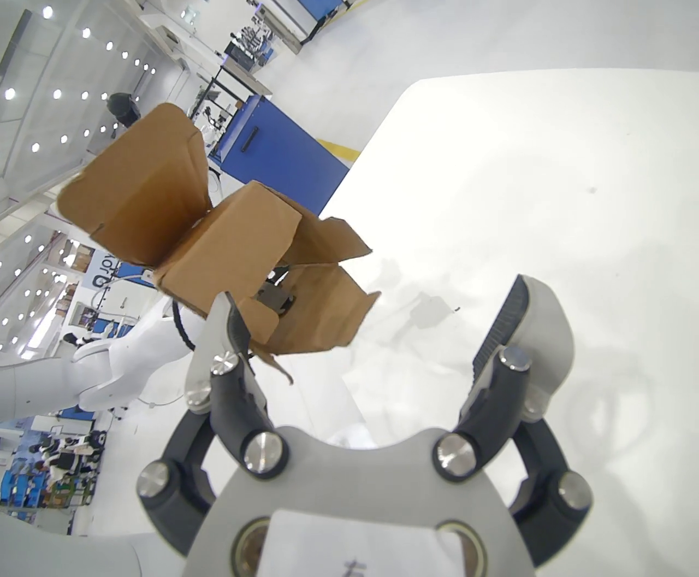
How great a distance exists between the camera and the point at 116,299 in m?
4.23

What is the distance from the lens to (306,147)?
1.45 meters

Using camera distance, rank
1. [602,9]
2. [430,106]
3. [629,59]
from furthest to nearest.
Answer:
[602,9], [629,59], [430,106]

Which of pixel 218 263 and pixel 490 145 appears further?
pixel 490 145

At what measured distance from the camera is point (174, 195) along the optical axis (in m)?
0.15

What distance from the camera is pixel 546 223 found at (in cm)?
31.9

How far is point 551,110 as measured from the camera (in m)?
0.37

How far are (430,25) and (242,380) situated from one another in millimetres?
3083

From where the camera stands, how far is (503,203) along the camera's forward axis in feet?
1.20

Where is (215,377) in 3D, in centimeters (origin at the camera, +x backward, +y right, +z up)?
(-8.2, -4.6, -3.2)

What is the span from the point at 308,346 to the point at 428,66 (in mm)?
2460

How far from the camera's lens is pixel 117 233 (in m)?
0.13

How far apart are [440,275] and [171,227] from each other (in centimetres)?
33.4

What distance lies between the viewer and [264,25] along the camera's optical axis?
459.5 centimetres

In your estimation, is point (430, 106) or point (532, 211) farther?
point (430, 106)

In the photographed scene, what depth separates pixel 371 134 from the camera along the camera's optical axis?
6.888 ft

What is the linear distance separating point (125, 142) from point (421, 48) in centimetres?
275.2

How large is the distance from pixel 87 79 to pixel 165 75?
140.0cm

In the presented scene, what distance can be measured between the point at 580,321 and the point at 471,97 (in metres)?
0.45

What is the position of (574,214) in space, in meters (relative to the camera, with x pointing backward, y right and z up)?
(-0.302, 0.252, 0.075)

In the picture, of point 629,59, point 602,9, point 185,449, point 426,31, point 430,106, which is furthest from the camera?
point 426,31

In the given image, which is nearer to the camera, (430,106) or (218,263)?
(218,263)

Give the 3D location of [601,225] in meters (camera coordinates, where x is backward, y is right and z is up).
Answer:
(-0.279, 0.264, 0.058)
